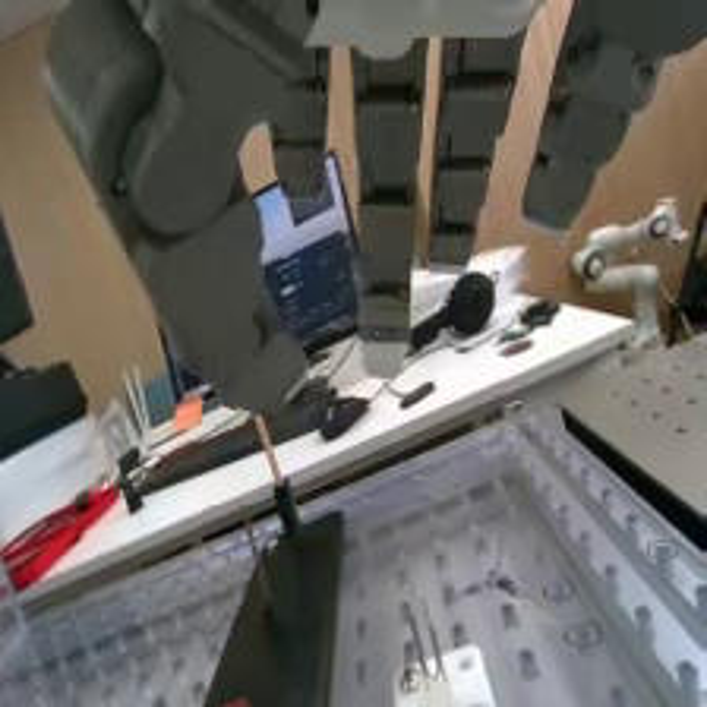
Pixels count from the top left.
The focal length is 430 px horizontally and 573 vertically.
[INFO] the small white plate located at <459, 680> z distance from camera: 17.5 centimetres.
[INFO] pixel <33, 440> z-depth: 113.5 centimetres.
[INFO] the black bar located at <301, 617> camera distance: 24.8 centimetres.
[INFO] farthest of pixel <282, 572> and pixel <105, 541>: Pixel <105, 541>.
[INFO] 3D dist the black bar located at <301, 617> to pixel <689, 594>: 18.8 centimetres.
